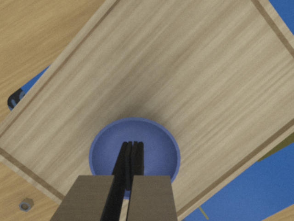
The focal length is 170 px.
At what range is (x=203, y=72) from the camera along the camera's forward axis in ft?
0.567

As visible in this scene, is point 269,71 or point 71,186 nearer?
point 269,71

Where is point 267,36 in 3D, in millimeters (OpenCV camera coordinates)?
(115, -71, 165)

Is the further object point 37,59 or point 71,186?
point 71,186

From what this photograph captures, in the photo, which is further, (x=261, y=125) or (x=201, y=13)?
(x=261, y=125)

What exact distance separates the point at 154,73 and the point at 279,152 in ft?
0.557

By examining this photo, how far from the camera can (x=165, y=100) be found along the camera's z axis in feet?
0.587

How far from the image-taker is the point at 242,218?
8.66 inches

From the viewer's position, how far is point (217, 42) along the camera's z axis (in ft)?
0.544

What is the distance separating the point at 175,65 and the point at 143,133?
77 mm

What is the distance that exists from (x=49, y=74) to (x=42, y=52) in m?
0.025

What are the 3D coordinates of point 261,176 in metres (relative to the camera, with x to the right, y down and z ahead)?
(0.136, 0.078, 0.206)

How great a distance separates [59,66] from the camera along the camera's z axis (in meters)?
0.162

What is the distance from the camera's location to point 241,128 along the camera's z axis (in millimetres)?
188

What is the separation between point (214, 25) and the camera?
16.2 cm

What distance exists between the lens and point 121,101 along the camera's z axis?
0.178m

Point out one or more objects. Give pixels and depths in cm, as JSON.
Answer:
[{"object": "bowl", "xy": [154, 148], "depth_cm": 18.7}, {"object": "tray", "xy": [166, 80], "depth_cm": 17.4}, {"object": "nut", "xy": [25, 206], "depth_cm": 20.9}]

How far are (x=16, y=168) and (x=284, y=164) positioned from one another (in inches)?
11.89
